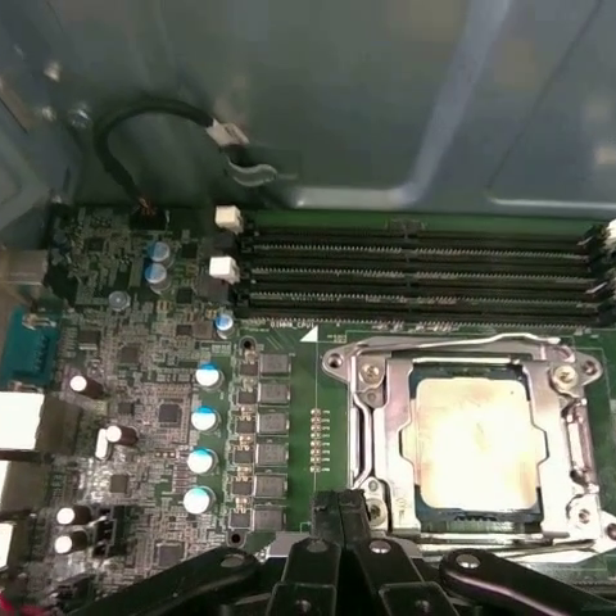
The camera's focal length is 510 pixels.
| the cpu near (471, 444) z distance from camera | 6.7 inches |
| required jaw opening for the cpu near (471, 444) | 1.9 inches |
